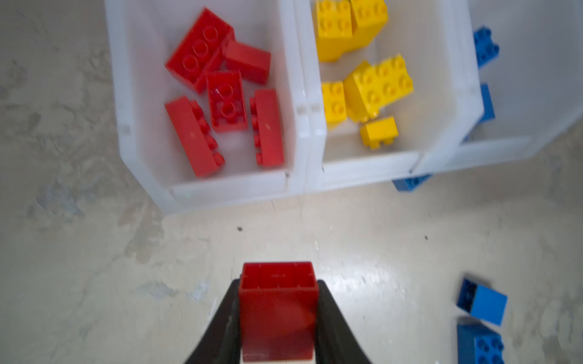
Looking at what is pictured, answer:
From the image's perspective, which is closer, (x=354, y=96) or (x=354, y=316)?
(x=354, y=96)

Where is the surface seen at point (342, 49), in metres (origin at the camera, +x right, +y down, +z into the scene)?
(0.059, -0.118, 0.202)

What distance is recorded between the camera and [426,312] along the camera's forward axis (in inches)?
8.71

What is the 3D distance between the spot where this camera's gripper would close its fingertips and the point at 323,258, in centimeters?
12.9

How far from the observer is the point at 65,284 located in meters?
0.187

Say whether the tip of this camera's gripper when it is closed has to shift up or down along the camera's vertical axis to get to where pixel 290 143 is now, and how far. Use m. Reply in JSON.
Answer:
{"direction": "up", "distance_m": 0.075}

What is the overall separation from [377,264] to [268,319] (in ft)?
0.582

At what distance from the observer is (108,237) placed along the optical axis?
0.193m

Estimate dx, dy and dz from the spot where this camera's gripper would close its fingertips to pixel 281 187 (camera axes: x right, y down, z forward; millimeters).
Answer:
(0, -42, 81)

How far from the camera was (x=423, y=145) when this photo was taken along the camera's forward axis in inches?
7.17

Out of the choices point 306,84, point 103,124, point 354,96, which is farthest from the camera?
point 103,124

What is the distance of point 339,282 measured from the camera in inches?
8.39

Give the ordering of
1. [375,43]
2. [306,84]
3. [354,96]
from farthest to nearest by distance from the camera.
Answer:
[375,43]
[354,96]
[306,84]

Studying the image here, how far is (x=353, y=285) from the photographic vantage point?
0.214 meters

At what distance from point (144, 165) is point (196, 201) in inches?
1.89

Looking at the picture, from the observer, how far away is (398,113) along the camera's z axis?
0.679 feet

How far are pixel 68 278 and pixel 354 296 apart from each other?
0.905 ft

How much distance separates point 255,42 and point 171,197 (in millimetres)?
164

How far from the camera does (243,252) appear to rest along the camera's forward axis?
20.5 centimetres

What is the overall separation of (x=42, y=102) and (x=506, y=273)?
0.512 metres

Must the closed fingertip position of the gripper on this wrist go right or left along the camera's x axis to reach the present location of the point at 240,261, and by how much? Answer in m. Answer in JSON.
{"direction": "left", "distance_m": 0.041}

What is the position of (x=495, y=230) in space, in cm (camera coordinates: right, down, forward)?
(24.4, 5.8, 23.3)

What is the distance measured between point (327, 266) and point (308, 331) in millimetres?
138

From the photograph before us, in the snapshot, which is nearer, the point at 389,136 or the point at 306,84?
the point at 306,84

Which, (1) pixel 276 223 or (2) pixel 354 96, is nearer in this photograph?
(2) pixel 354 96

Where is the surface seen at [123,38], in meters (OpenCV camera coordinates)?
(-0.098, -0.080, 0.126)

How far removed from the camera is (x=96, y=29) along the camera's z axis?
19.9cm
